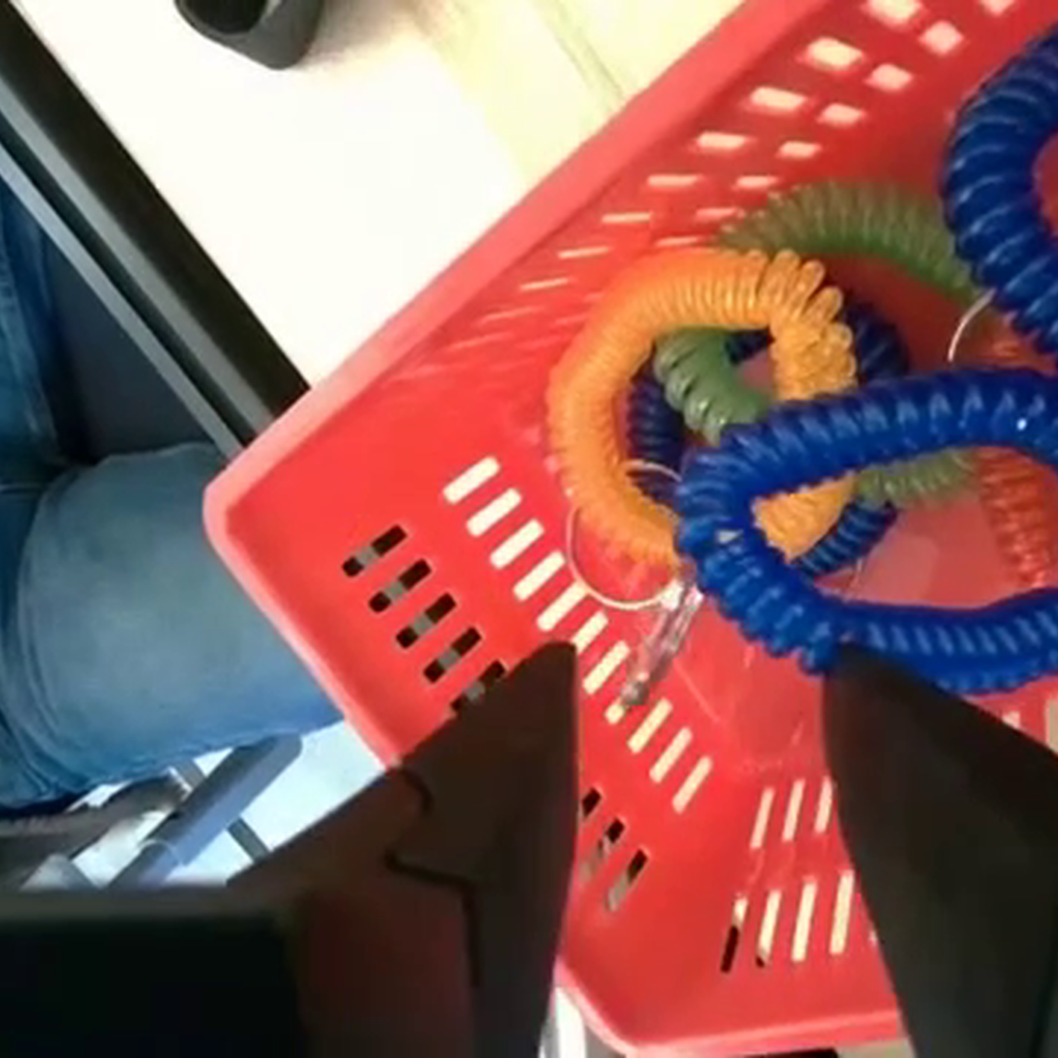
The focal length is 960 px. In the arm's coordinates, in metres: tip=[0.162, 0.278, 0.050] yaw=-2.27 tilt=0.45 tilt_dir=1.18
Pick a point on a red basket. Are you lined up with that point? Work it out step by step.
Red basket: pixel (418, 559)
Going straight down, the gripper lands at: (759, 617)
Error right in the image: about -0.061 m
Error up in the image: about -0.010 m, after correcting for the viewing angle (in raw pixels, the point is above the landing spot)
Image right, in the arm's axes = (cos(yaw), sin(yaw)) = (cos(-2.27), sin(-2.27)) = (-0.644, -0.765)
Image up, in the arm's axes = (-sin(yaw), cos(yaw)) = (0.765, -0.644)
Move = error right * image right + error up * image up = -0.061 * (-0.644, -0.765) + (-0.010) * (0.765, -0.644) = (0.032, 0.053) m
Target = tip + move = (0.162, 0.278) + (0.032, 0.053) = (0.194, 0.331) m
Distance to move = sqrt(0.032^2 + 0.053^2) = 0.062 m
Lined up (within 0.02 m)? 0.062 >= 0.02, so no
